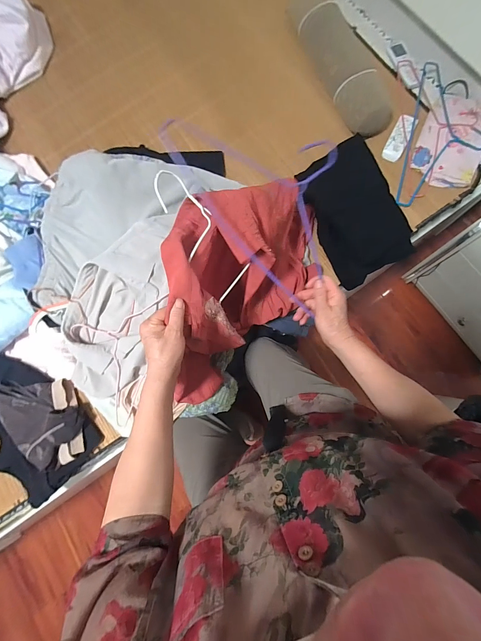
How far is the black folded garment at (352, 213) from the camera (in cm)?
74.9
